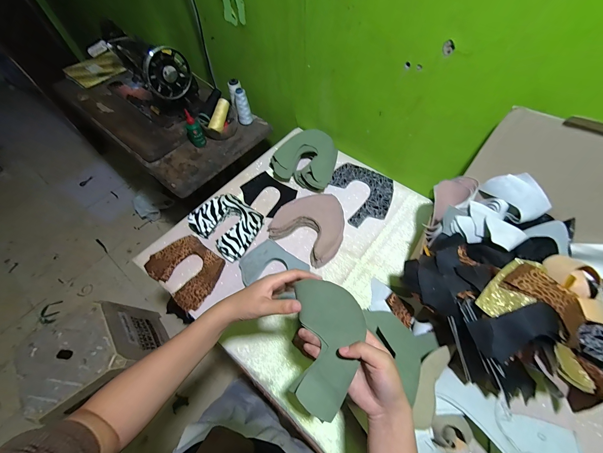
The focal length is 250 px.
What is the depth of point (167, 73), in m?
0.73
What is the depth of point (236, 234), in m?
0.62
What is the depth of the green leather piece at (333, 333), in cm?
32.0
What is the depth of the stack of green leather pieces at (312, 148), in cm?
73.1
